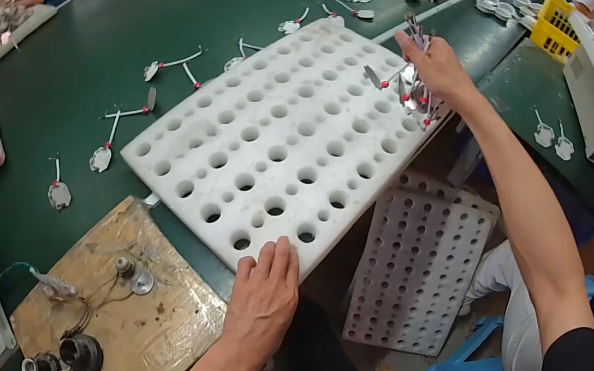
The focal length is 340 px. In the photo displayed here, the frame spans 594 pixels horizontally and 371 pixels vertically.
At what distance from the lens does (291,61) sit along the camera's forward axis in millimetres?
658

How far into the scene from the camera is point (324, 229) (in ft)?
1.525

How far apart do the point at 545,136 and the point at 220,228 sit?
70.8 centimetres

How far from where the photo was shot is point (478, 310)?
3.797 feet

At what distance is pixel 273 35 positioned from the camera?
0.801 meters

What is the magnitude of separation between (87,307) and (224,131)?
358 mm

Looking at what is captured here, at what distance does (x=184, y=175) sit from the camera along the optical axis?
509mm

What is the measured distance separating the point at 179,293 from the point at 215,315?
0.060 metres

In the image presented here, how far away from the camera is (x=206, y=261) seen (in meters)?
0.473

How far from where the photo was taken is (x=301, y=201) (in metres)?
0.487

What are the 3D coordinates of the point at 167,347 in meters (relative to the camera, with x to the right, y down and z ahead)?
(-0.175, 0.210, 0.387)

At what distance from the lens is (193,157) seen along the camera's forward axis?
52.9 cm

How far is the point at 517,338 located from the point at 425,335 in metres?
0.501

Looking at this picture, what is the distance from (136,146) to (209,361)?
394 mm

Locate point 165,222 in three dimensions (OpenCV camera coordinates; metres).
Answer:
(-0.213, 0.055, 0.512)

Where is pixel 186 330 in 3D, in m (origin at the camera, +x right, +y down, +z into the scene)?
(-0.150, 0.190, 0.401)

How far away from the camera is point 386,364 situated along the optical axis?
1040 millimetres
